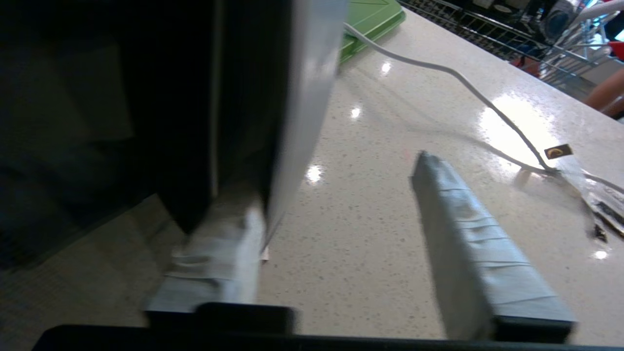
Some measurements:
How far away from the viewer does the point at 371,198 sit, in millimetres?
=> 325 millimetres
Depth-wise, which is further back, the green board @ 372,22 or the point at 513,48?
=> the point at 513,48
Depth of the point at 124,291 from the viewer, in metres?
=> 0.244 metres
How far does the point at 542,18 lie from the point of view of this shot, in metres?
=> 0.807 metres
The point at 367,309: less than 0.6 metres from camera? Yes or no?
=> yes
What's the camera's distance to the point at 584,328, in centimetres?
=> 30.2 centimetres
